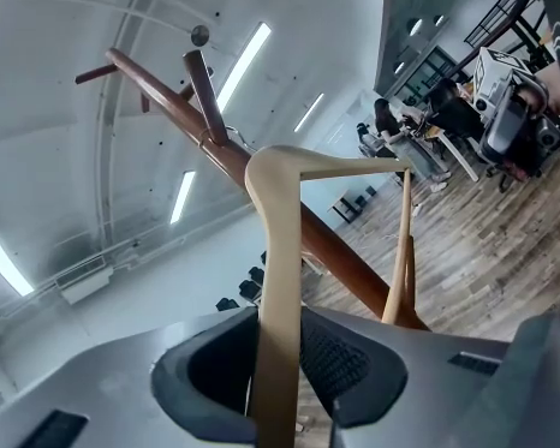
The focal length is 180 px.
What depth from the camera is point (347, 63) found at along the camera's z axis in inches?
143.65

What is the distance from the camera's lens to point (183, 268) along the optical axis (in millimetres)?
3664

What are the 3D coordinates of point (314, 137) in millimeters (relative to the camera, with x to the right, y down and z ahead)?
(1001, -2491, 4889)

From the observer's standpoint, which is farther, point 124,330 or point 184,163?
point 184,163

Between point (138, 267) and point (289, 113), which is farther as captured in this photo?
point (289, 113)

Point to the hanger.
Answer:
(275,274)

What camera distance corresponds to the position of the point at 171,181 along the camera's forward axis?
321.9 cm

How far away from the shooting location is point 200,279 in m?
3.760

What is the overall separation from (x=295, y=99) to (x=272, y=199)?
18.177 feet

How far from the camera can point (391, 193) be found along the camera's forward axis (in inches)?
152.59

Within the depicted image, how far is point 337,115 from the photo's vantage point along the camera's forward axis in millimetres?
4519

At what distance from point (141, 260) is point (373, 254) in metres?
4.026

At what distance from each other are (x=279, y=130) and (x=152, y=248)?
460.0 cm

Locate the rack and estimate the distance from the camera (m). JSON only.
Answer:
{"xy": [234, 159], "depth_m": 0.179}

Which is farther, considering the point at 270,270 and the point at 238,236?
the point at 238,236

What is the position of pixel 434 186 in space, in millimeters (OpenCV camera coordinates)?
(2304, -537, 2227)

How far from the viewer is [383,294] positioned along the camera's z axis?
0.569ft

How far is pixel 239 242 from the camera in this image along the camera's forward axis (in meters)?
5.243

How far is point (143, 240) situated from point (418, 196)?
504.8cm
